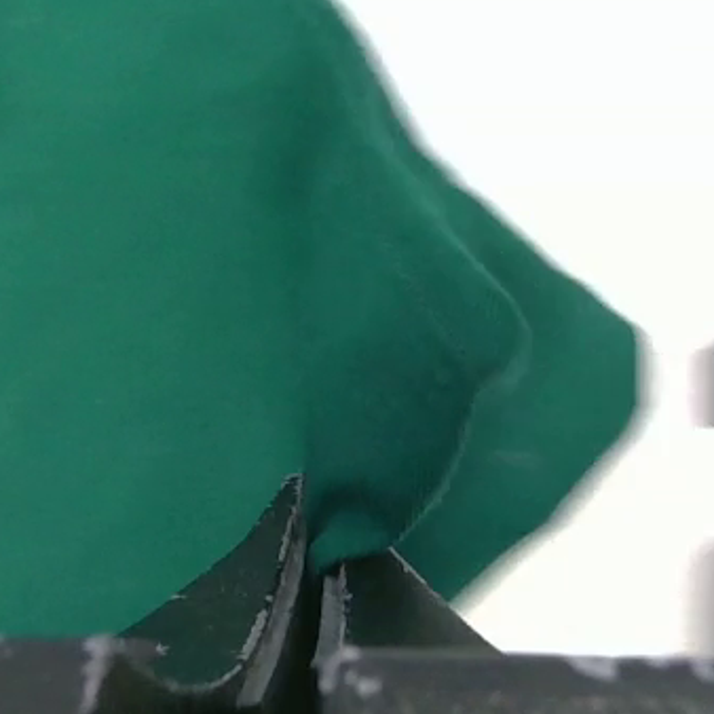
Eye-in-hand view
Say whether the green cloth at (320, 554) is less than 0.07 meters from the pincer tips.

Yes

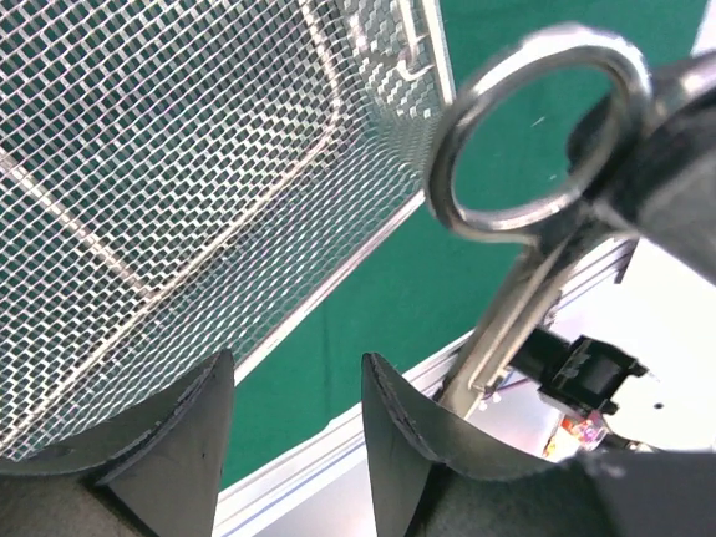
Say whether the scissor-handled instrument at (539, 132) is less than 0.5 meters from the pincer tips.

Yes

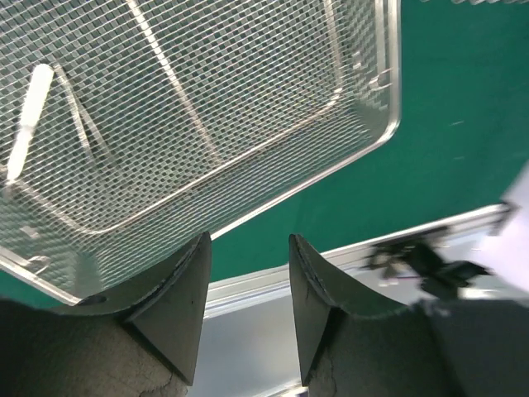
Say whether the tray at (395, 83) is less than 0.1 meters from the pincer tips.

No

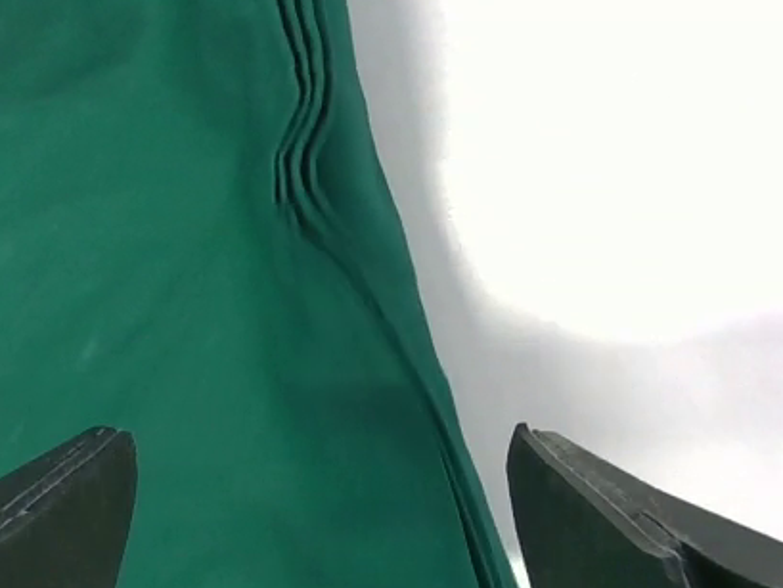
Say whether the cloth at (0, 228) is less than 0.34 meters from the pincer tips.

Yes

